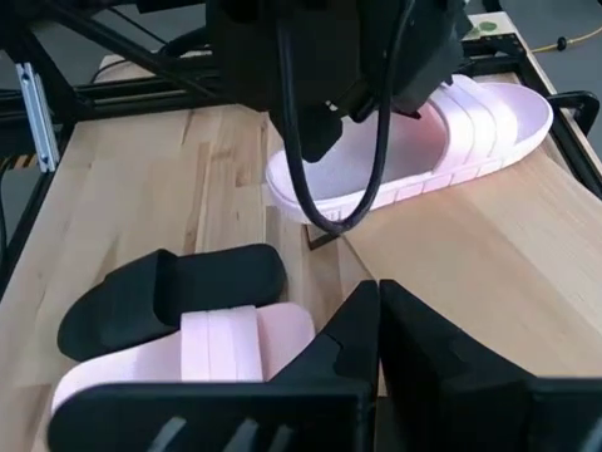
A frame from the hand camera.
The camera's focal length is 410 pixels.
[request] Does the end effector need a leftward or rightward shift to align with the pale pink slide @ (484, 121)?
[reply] right
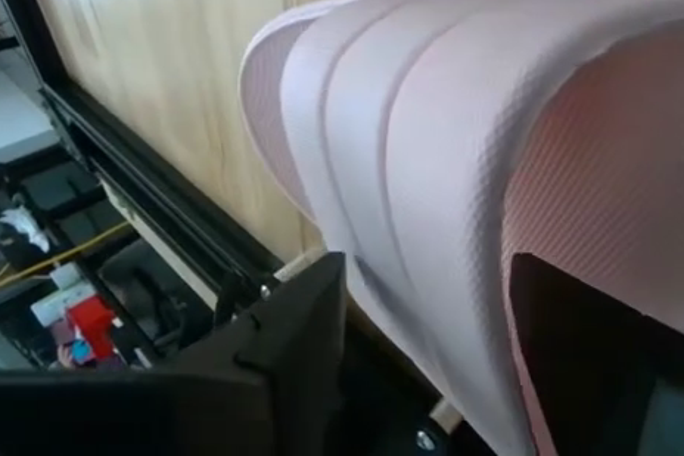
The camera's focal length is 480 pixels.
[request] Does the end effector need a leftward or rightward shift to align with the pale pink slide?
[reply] right
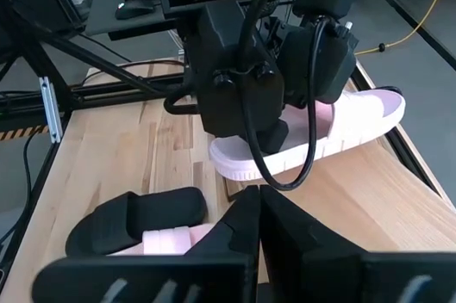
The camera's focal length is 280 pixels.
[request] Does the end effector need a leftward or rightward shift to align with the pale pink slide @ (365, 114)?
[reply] right
